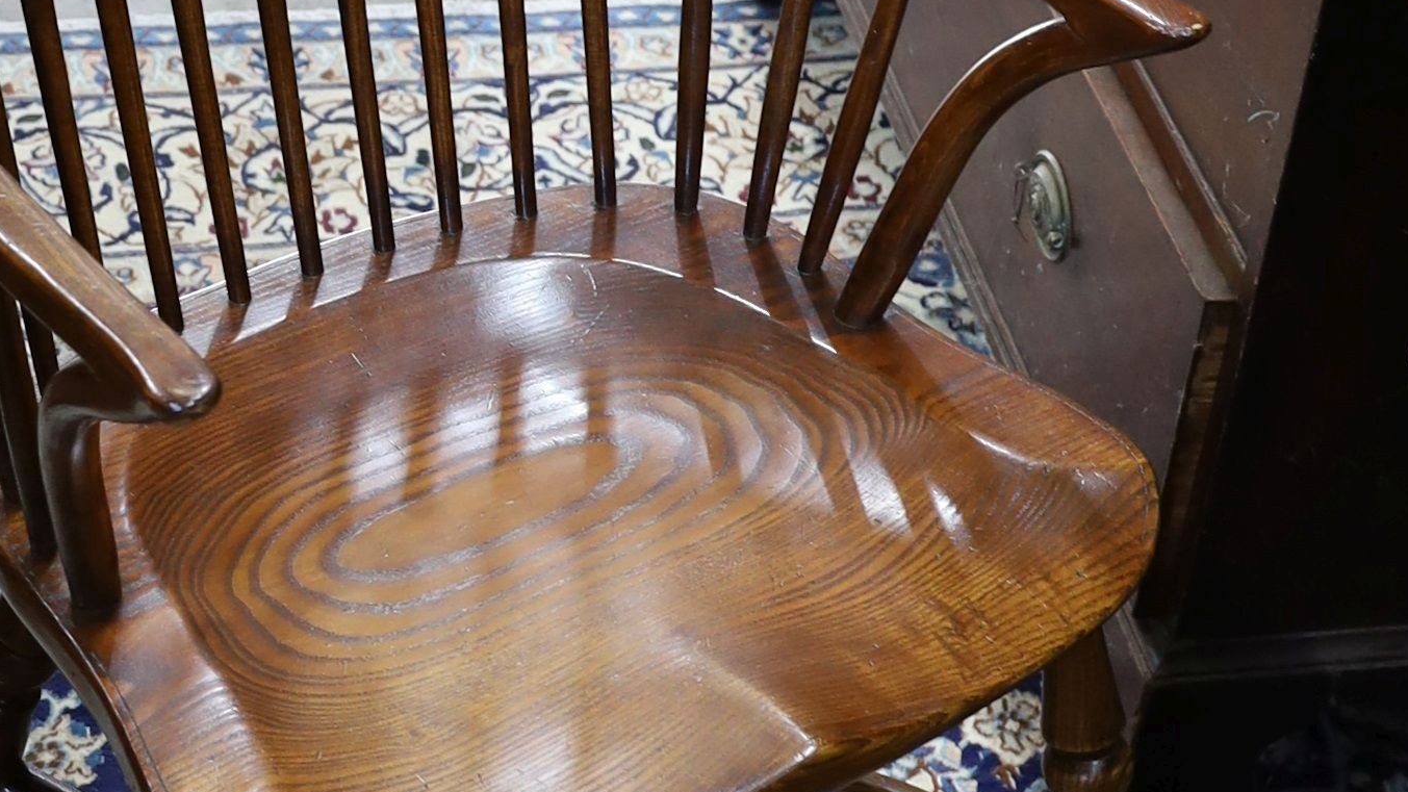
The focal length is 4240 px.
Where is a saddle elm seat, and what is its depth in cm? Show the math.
Pixel: (560, 564)
Opposite edges: (56, 658), (1137, 453)
Span in the image = √((1137 - 56)² + (658 - 453)²) = 1100 px
Physical span ≈ 46.9 cm
Depth = focal length · physical span / span in the image = 4240 · 46.9 / 1100 = 180.8 cm
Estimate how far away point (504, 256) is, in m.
1.99
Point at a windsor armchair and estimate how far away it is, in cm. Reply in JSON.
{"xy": [463, 378], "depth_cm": 191.0}
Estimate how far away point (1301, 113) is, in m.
1.90
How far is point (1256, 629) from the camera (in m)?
2.12
